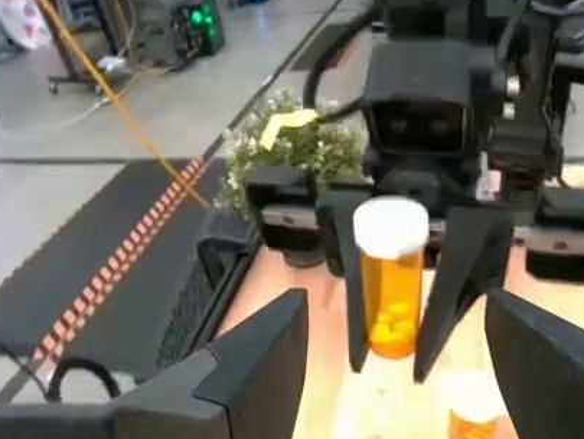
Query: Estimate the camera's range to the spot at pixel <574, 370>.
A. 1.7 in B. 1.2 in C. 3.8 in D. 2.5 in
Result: D
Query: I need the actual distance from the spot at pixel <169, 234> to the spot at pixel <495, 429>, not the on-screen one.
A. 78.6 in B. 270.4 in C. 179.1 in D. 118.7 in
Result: A
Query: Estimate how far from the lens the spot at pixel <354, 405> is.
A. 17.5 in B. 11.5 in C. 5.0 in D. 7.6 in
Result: A
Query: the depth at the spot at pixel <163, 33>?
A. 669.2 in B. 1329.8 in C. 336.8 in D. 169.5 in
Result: D
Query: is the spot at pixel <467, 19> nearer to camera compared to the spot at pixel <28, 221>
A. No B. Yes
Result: B
